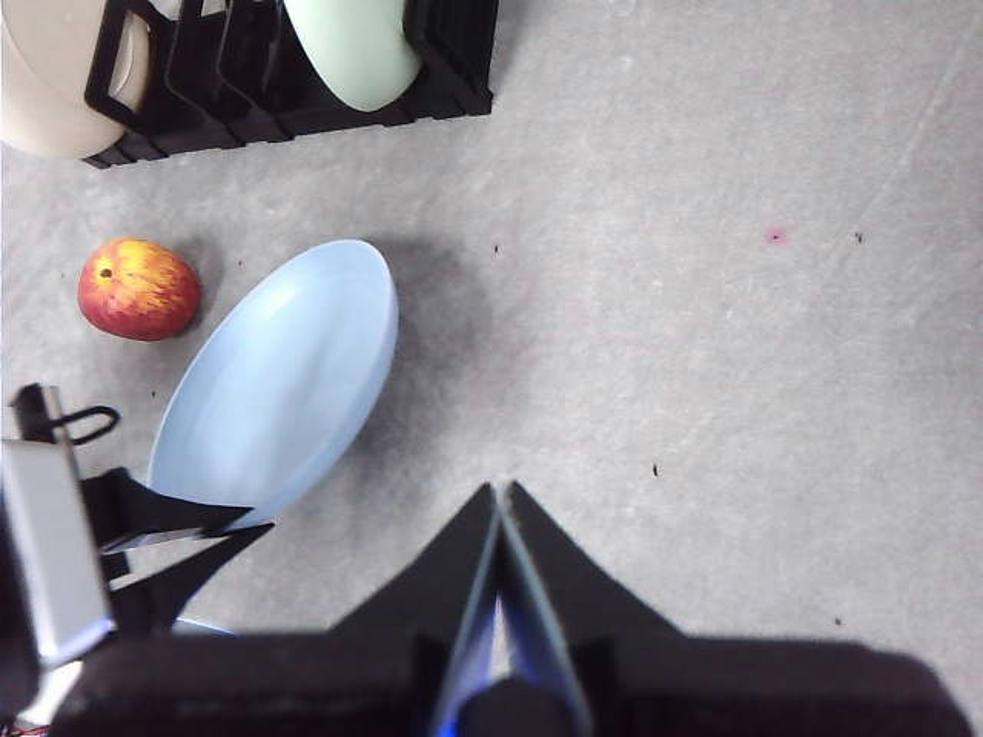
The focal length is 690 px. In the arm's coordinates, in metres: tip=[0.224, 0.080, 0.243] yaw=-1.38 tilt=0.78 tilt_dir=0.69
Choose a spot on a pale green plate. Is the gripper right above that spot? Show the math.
Pale green plate: at (355, 45)
Where the gripper would land: (704, 549)
Gap right in the image: about -0.135 m
Gap up in the image: about 0.241 m
Image right, in the arm's axes = (cos(yaw), sin(yaw)) = (cos(-1.38), sin(-1.38)) = (0.190, -0.982)
Image up, in the arm's axes = (-sin(yaw), cos(yaw)) = (0.982, 0.190)
Move = gap right * image right + gap up * image up = -0.135 * (0.190, -0.982) + 0.241 * (0.982, 0.190) = (0.211, 0.178) m
Goal = tip + move = (0.224, 0.080) + (0.211, 0.178) = (0.435, 0.258) m
Distance to move = sqrt(0.211^2 + 0.178^2) = 0.276 m
Lined up (within 0.02 m)? 0.276 >= 0.02, so no
